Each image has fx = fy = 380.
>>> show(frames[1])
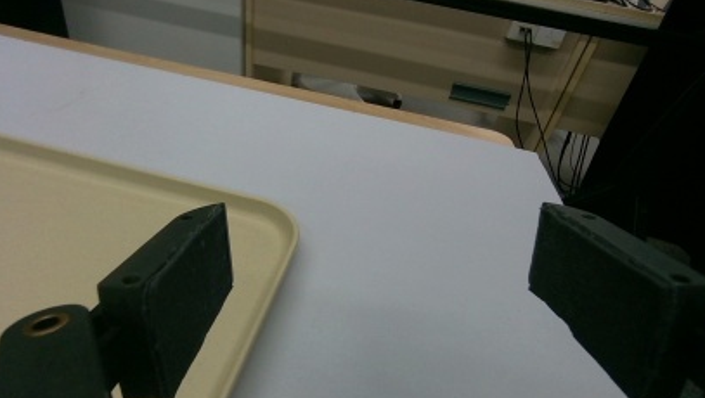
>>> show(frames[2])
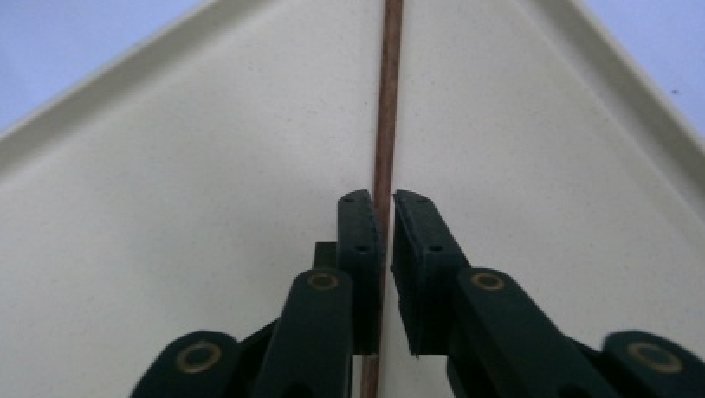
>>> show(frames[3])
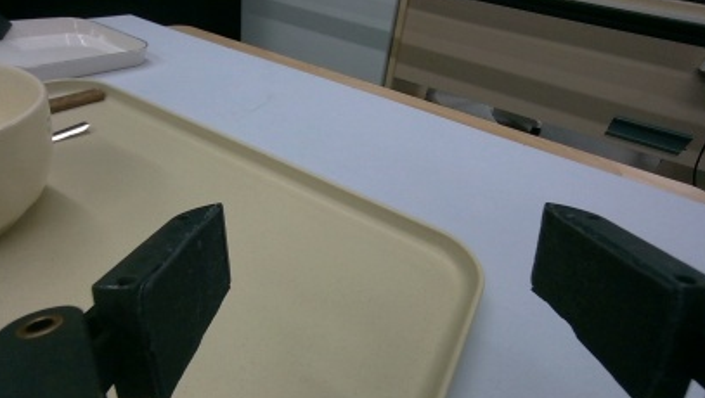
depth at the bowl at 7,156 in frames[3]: 6.2 inches
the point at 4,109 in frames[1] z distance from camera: 11.8 inches
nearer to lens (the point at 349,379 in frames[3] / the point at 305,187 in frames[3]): the point at 349,379 in frames[3]
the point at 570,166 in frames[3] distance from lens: 14.0 inches
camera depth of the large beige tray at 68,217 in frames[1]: 8.2 inches
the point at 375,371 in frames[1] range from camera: 6.5 inches
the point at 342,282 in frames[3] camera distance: 7.7 inches
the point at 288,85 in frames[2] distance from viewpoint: 5.4 inches
